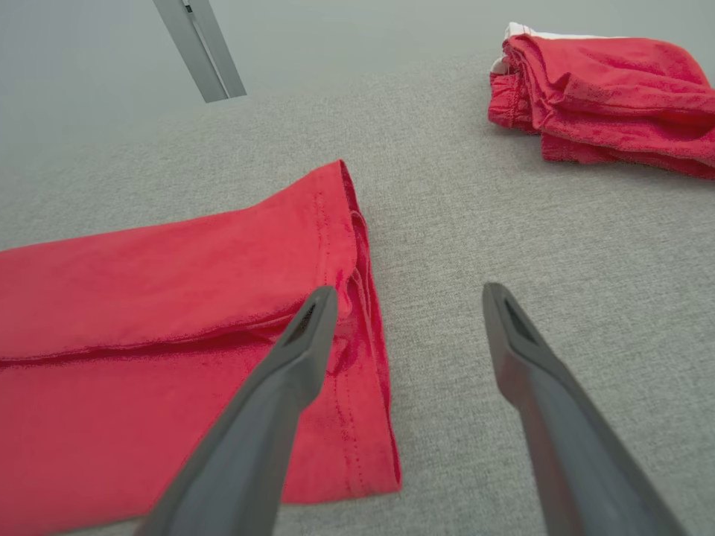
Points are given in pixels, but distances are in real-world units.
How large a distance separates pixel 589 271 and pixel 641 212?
2.16 inches

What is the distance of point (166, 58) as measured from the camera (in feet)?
2.029

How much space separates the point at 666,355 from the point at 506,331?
0.354 feet

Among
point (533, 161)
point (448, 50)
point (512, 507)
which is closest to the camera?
point (512, 507)

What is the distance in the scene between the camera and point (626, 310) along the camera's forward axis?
0.150 metres

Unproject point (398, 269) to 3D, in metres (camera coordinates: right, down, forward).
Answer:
(0.021, 0.001, 0.184)

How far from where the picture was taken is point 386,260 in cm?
18.8

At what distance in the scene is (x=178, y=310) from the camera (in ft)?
0.555

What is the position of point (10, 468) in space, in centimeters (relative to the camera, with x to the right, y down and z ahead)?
(-14.1, 8.2, 15.5)

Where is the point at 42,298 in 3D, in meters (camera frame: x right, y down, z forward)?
(-0.157, 0.015, 0.194)

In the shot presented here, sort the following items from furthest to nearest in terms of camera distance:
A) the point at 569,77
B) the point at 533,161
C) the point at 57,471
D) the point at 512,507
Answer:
the point at 533,161
the point at 569,77
the point at 57,471
the point at 512,507

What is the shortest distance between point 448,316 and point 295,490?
0.091 m

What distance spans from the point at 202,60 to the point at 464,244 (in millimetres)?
634

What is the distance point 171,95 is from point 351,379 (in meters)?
0.702

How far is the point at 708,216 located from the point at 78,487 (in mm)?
316

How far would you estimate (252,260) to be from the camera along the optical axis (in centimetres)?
17.8

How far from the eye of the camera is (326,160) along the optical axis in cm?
25.4

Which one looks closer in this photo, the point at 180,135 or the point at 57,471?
the point at 57,471

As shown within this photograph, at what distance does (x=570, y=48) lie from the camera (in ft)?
0.700

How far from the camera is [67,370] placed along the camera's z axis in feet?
0.579

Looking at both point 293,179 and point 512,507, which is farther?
point 293,179

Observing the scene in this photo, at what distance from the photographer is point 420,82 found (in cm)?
32.4
